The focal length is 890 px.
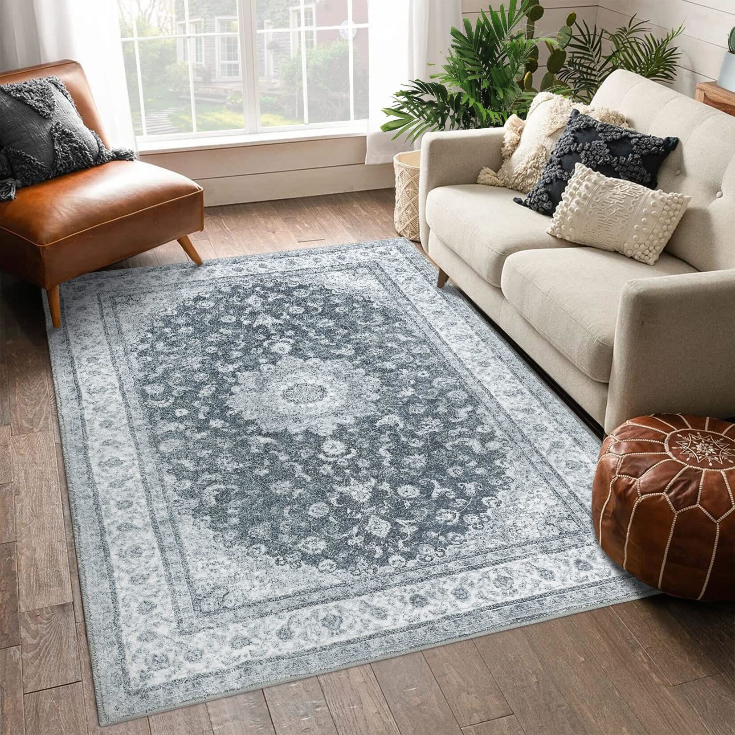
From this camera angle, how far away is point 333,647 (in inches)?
81.6

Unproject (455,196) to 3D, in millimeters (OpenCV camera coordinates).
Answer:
(350, -680, 3533)

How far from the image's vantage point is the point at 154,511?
2504 mm

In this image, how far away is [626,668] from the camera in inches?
79.3

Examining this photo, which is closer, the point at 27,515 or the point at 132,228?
the point at 27,515

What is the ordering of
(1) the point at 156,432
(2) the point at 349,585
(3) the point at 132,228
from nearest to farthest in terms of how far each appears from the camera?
(2) the point at 349,585 → (1) the point at 156,432 → (3) the point at 132,228

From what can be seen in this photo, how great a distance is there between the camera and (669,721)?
1.89 meters

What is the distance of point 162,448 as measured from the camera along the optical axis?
2768mm

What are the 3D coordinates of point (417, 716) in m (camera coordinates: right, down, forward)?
(0.11, 0.75, 1.90)

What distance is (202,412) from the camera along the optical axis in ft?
9.66

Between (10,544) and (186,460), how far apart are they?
1.85 ft

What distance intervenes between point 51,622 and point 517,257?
6.09 feet

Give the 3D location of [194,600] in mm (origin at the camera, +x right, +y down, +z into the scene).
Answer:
(-428, 576, 2197)

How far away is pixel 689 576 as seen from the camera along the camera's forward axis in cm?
210

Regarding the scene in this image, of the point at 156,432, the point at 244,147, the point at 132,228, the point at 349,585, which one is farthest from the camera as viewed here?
the point at 244,147

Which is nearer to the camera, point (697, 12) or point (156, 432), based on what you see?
point (156, 432)

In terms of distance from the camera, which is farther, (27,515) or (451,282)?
(451,282)

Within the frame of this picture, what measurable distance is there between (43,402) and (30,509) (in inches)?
23.4

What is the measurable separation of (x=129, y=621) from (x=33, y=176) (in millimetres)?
2176

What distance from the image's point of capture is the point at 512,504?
2.53m

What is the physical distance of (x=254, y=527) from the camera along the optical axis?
2.44 metres

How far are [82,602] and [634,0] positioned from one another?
412 centimetres

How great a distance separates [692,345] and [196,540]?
1.47 m
